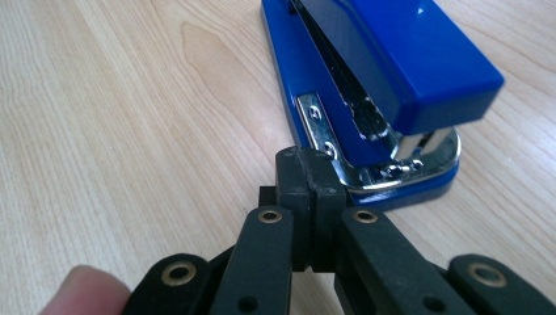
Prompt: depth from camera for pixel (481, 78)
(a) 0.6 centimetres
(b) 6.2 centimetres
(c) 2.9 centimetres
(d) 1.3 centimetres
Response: (b)

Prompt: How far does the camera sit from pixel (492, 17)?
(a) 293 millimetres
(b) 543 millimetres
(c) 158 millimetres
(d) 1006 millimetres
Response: (c)

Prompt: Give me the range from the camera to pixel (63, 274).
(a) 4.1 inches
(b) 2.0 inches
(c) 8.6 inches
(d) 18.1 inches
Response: (a)

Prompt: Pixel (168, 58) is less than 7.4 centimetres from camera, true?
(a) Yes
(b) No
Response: (b)

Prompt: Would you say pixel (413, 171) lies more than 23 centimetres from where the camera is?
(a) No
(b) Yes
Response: (a)

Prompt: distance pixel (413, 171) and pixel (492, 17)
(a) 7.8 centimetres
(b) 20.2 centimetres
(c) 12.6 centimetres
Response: (c)

